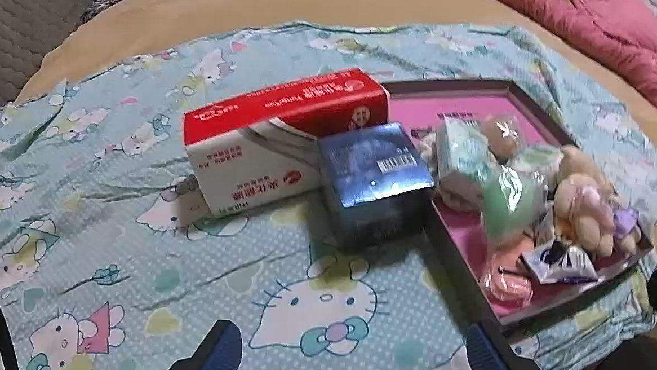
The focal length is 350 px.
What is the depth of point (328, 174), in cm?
25.5
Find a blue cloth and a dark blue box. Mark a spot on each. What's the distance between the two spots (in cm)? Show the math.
Blue cloth: pixel (76, 205), depth ~ 29.1 cm
Dark blue box: pixel (377, 181), depth ~ 25.1 cm
Gap in the image plane ~ 32.6 cm
Depth gap = 29.1 - 25.1 = 4.0 cm
Straight-line distance = sqrt(gap in the image plane**2 + depth gap**2) = sqrt(32.6**2 + 4.0**2) = 32.8 cm
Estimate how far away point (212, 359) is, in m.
0.09
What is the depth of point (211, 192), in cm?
27.7
